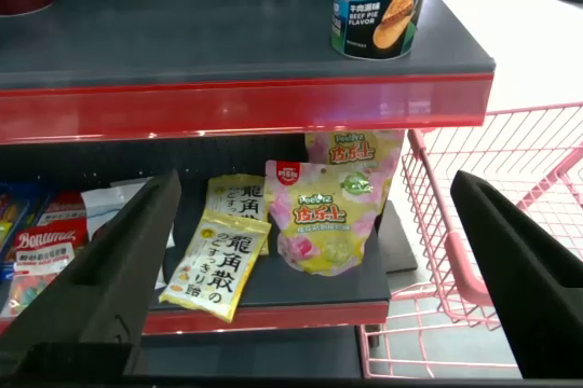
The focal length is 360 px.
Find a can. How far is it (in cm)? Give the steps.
Location: (373, 23)
Opposite edges: (331, 29), (416, 29)
Size in the image = 416 − 331 = 85 px
Real size ≈ 6.2 cm
Depth = focal length × real size ÷ size in the image = 360 × 6.2 ÷ 85 = 26.3 cm
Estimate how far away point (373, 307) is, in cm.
58.8
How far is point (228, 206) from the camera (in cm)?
69.4
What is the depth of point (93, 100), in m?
0.267
